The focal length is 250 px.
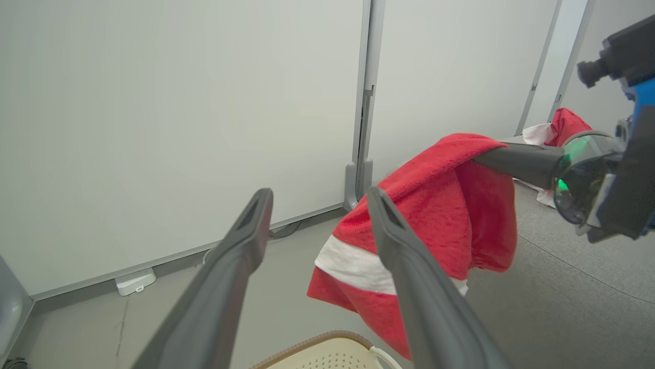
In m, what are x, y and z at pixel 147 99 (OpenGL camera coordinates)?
(-0.392, 0.169, -0.531)

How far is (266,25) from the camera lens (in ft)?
1.94

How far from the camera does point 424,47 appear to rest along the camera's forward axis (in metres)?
0.84

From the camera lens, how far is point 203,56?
55.3 cm

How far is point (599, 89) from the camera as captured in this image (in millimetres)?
1014

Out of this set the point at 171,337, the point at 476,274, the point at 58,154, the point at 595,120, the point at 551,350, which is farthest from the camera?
the point at 595,120

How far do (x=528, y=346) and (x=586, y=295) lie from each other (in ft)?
0.40

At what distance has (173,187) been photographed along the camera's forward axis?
2.064ft

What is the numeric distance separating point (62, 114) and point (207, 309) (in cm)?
66.4

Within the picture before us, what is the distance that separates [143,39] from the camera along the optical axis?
1.600ft

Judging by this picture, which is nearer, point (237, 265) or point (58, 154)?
point (237, 265)

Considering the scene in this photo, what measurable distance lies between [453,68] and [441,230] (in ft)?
3.19

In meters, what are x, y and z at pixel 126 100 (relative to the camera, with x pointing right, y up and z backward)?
(-0.427, 0.162, -0.512)

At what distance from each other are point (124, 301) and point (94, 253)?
0.500ft

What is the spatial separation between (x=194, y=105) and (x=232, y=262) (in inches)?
24.29

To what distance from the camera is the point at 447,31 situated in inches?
33.89

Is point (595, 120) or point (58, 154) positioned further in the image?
point (595, 120)

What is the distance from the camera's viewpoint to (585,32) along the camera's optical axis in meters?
1.02

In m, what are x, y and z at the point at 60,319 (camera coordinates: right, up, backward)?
(-0.677, -0.361, -0.581)

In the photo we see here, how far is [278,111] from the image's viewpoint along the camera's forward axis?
68.9 cm

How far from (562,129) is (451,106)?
0.69 m

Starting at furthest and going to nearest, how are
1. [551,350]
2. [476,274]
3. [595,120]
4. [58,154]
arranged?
1. [595,120]
2. [58,154]
3. [476,274]
4. [551,350]

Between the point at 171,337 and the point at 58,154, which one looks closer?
the point at 171,337
